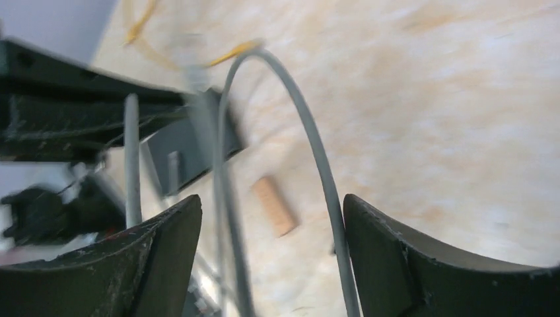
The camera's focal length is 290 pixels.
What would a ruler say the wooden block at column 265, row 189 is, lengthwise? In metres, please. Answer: 0.076
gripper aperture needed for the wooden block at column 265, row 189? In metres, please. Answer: 0.028
